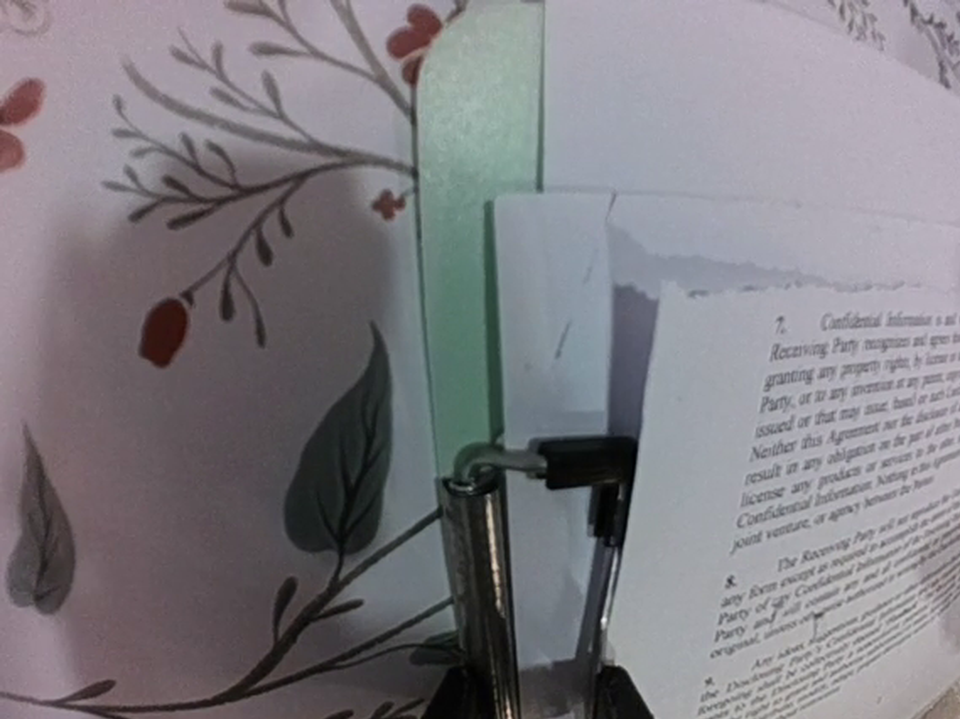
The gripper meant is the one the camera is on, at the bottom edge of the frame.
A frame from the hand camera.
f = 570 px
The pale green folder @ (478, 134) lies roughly 3.6 inches from the fingertips.
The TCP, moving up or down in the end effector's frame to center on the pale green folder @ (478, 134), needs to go 3.5 inches up.
